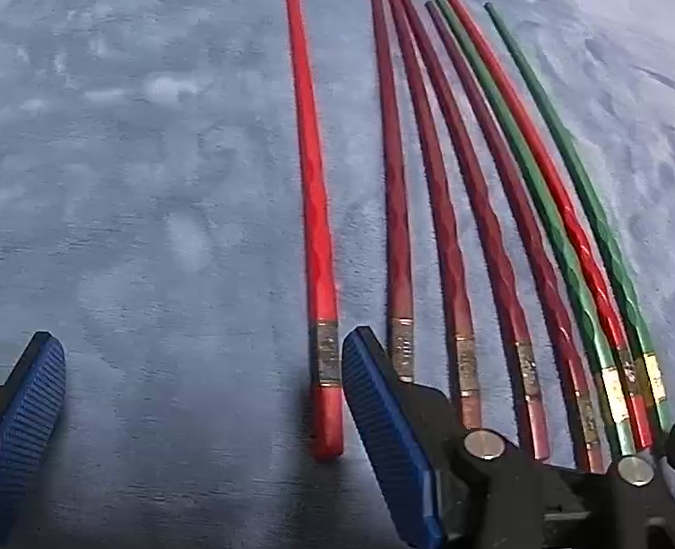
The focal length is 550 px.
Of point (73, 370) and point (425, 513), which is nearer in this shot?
point (425, 513)

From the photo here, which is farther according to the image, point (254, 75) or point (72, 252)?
point (254, 75)

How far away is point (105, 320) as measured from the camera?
0.148 m

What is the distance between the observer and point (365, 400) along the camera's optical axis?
114 mm

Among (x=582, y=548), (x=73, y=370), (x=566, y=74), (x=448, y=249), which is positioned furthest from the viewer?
(x=566, y=74)

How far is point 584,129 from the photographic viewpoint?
0.820 feet

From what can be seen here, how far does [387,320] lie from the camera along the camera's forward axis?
17.3 centimetres

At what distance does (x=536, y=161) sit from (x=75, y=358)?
19.4cm

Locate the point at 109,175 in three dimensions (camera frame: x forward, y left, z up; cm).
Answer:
(16.9, 7.5, 3.2)

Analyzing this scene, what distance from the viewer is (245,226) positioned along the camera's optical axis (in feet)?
0.573

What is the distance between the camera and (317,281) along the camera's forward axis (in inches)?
6.70

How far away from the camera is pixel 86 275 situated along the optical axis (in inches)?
5.97

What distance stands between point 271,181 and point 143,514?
0.114 meters

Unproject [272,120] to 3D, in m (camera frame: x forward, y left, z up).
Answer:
(0.198, 0.023, 0.057)

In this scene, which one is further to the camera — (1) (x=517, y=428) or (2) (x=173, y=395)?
(1) (x=517, y=428)

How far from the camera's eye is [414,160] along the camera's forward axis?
208 millimetres

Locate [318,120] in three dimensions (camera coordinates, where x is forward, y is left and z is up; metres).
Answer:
(0.204, 0.006, 0.058)

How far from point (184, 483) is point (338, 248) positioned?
88 mm

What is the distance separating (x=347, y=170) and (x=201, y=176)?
53 mm

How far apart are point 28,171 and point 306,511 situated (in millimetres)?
139

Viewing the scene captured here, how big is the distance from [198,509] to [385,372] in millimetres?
66

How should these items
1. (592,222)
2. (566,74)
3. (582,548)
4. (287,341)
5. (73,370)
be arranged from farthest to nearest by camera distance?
1. (566,74)
2. (592,222)
3. (287,341)
4. (73,370)
5. (582,548)

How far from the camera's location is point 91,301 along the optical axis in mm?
149
